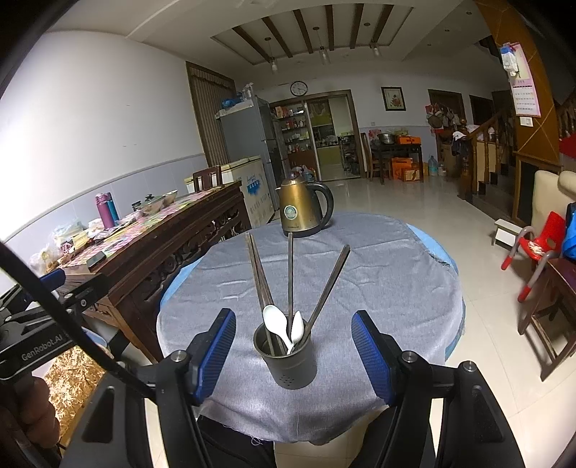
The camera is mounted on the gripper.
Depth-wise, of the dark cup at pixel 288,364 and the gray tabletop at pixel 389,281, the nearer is the dark cup.
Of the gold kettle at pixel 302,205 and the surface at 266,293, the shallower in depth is the surface at 266,293.
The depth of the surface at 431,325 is 34.2 cm.
